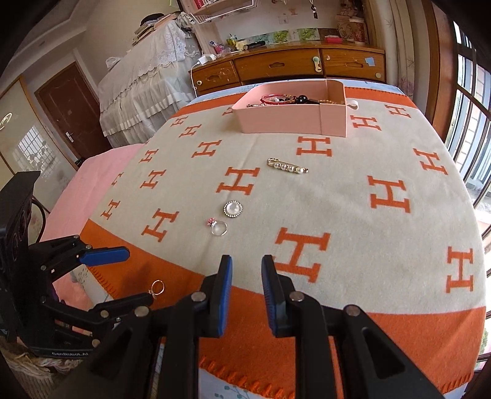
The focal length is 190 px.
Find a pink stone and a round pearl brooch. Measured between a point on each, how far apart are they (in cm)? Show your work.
Pink stone: at (218, 227), depth ≈ 19.2 cm
Round pearl brooch: at (233, 209), depth ≈ 19.6 cm
Difference across the image ≈ 2.4 cm
Depth difference = 19.6 − 19.2 = 0.4 cm
Total distance = √(difference across the image² + depth difference²) = √(2.4² + 0.4²) = 2.4 cm
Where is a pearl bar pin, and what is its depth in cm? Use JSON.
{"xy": [288, 165], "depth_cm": 21.0}
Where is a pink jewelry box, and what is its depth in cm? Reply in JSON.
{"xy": [291, 121], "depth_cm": 24.0}
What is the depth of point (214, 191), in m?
0.227
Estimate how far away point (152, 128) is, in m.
1.378
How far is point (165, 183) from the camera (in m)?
0.277
